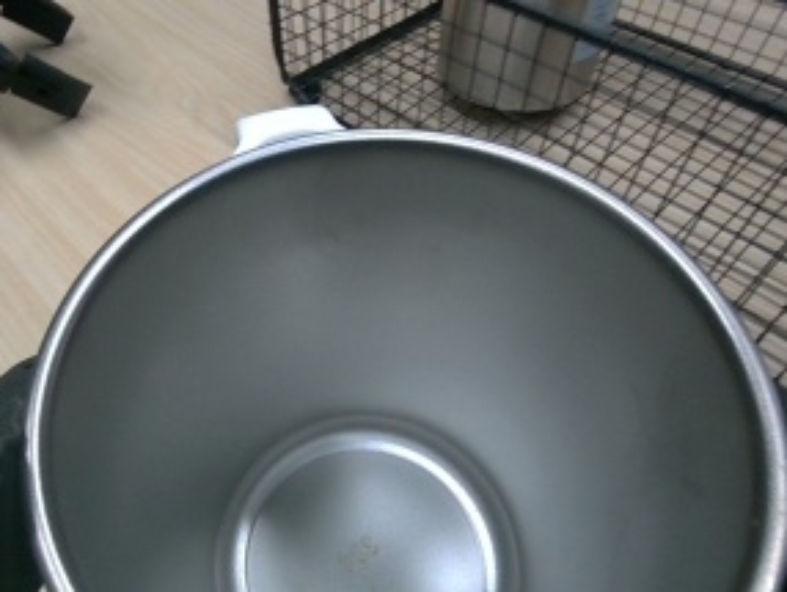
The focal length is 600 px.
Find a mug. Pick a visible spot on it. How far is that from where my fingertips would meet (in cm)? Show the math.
Where the fingertips would meet: pixel (365, 365), depth ~ 11.2 cm
Mug: pixel (397, 414), depth ~ 11.1 cm
Ahead = object depth - fingertip depth = 11.1 - 11.2 = -0.1 cm
Right of the fingertips ~ 0.6 cm
Down from the fingertips ~ 0.9 cm
Distance = sqrt(ahead**2 + right**2 + down**2) = sqrt((-0.1)**2 + 0.6**2 + 0.9**2) = 1.1 cm
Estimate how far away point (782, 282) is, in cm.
26.2
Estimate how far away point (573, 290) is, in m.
0.09
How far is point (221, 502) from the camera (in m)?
0.10
